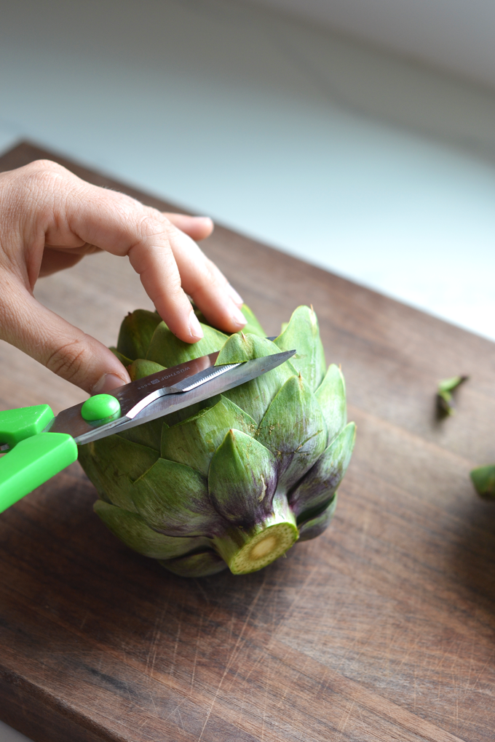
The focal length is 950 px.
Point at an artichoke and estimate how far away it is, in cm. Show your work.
Position in the image: (226, 452)
Edges: (126, 544), (325, 361)
Size in pixels = √((325 - 126)² + (544 - 361)²) = 270 px
Physical size ≈ 10.1 cm
Depth = focal length × physical size / size in pixels = 950 × 10.1 / 270 = 35.5 cm
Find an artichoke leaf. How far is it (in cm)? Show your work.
Position in the image: (145, 534)
Edges: (92, 508), (202, 548)
Size in pixels = √((202 - 92)² + (548 - 508)²) = 117 px
Physical size ≈ 4.5 cm
Depth = focal length × physical size / size in pixels = 950 × 4.5 / 117 = 36.5 cm
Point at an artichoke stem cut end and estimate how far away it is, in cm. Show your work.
Position in the image: (263, 548)
Edges: (230, 569), (296, 527)
Size in pixels = √((296 - 230)² + (569 - 527)²) = 78 px
Physical size ≈ 3.0 cm
Depth = focal length × physical size / size in pixels = 950 × 3.0 / 78 = 36.5 cm
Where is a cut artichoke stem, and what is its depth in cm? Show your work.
Position in the image: (259, 541)
Edges: (225, 561), (295, 519)
Size in pixels = √((295 - 225)² + (561 - 519)²) = 82 px
Physical size ≈ 3.1 cm
Depth = focal length × physical size / size in pixels = 950 × 3.1 / 82 = 35.9 cm
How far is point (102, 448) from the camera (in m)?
0.36
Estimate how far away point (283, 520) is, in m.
0.36
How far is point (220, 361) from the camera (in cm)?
35.6
